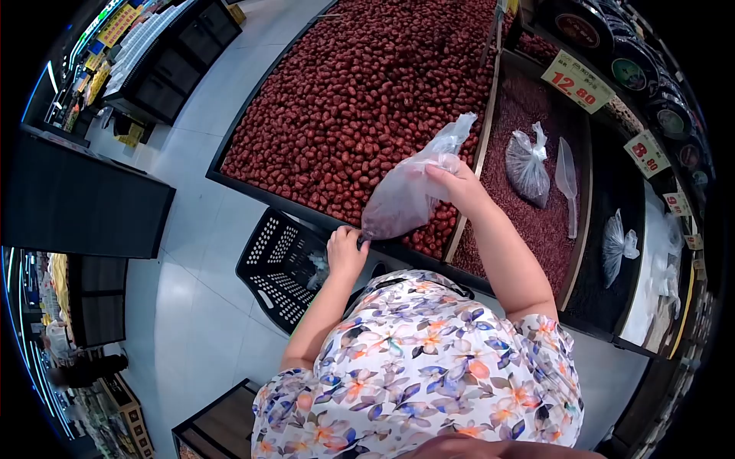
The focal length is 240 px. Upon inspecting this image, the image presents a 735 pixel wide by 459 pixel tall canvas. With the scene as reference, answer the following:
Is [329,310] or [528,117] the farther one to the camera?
[528,117]

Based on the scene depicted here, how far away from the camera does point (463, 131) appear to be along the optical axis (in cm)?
28.5

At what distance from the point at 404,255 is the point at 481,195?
29.2 cm

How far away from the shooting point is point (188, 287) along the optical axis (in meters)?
1.728

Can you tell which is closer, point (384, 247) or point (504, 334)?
point (504, 334)

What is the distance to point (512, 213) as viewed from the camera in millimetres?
519

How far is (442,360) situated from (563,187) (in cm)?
61.3

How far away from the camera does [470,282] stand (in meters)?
0.561

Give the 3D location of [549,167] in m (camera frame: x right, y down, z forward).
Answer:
(0.557, -0.214, 0.517)

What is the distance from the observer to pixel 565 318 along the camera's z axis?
481 mm

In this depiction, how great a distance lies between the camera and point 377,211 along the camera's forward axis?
464mm

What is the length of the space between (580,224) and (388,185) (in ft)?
2.052

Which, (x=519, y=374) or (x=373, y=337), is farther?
(x=373, y=337)

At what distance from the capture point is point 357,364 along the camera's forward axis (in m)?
0.235

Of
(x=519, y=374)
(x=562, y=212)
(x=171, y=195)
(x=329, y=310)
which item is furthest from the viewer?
(x=171, y=195)

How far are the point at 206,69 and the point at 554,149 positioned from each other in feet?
13.062

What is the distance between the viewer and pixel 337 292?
17.77 inches

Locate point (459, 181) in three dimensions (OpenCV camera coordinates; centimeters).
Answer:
(12.7, -7.7, 28.9)

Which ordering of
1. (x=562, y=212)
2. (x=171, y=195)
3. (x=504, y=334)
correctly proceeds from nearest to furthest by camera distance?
(x=504, y=334) → (x=562, y=212) → (x=171, y=195)

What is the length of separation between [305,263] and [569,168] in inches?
54.43

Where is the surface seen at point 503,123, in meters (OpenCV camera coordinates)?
(0.395, -0.328, 0.524)

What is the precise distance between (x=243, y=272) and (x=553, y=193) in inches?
51.09

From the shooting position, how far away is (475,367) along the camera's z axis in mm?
200
